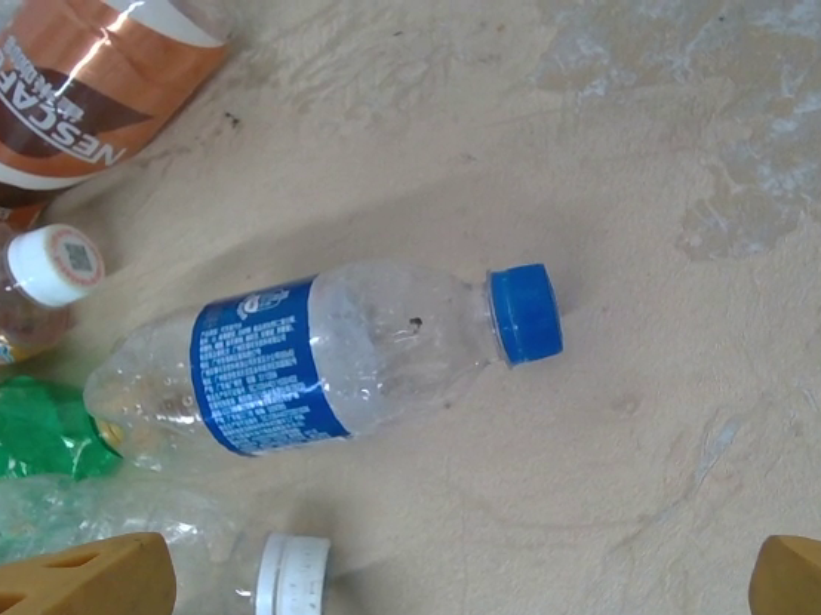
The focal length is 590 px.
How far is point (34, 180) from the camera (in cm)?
24.0
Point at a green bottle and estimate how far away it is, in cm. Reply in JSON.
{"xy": [40, 429], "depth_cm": 22.9}
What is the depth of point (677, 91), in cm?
20.6
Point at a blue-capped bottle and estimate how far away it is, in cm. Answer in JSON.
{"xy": [360, 347], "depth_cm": 17.2}
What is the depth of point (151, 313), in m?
0.256
